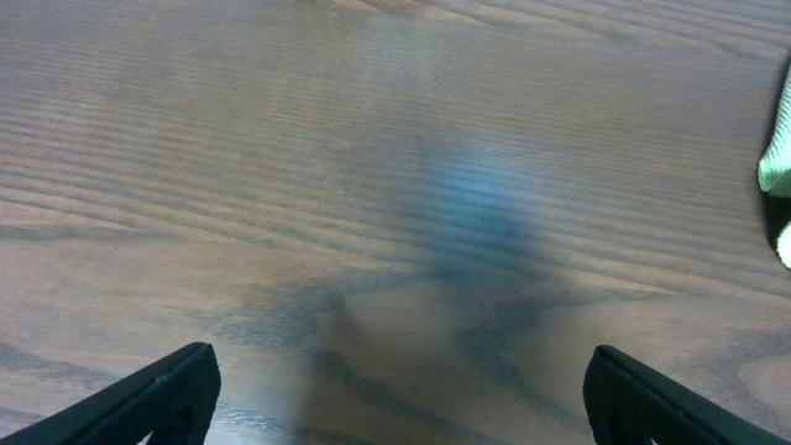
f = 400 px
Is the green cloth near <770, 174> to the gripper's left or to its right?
right
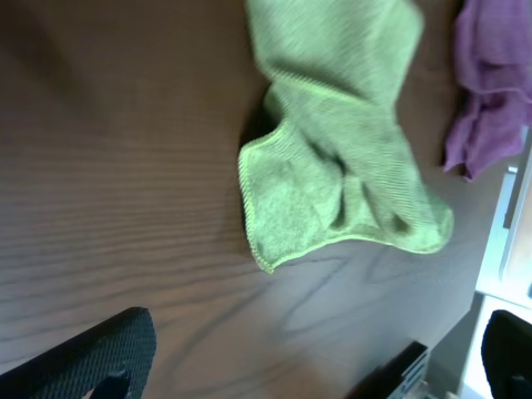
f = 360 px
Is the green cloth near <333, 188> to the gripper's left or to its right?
right
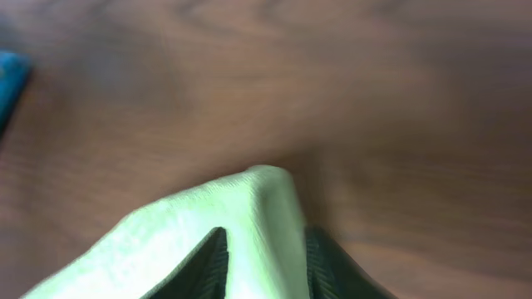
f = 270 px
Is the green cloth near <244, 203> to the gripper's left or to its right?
left
